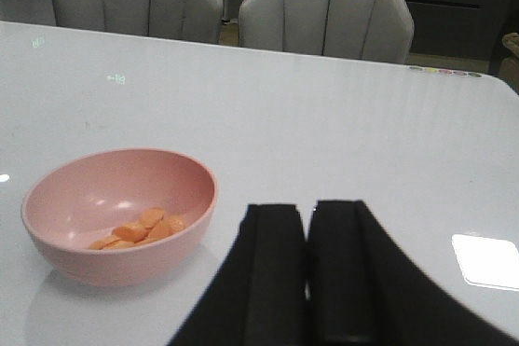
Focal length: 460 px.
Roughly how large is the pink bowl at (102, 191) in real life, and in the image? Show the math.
Actual size ≈ 12.3 cm
Opposite edges: (22, 217), (210, 217)
Size in the image = 210 − 22 = 188 px
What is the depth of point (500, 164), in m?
0.559
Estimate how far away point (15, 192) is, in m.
0.428
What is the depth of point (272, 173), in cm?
49.6
